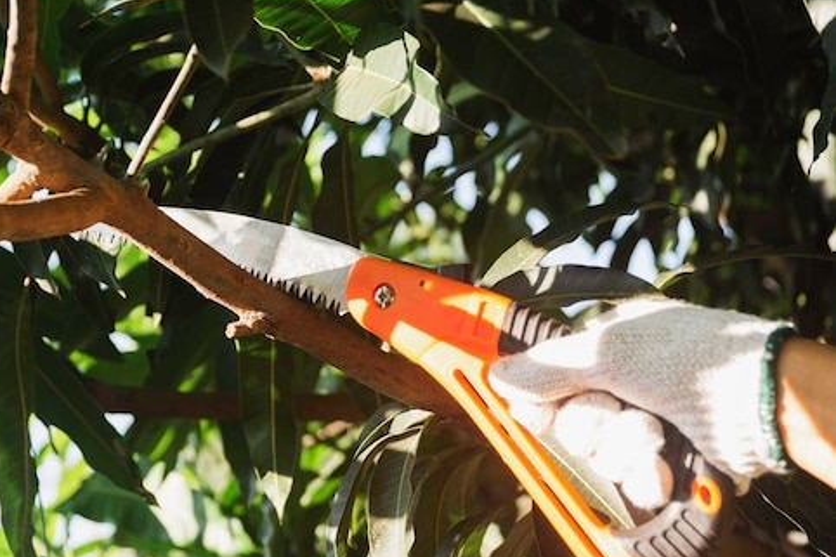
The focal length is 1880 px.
How wide do my fingers need to spread to hold the white work glove at [656, 382] (cm)? Return JSON. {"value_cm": 11.9}
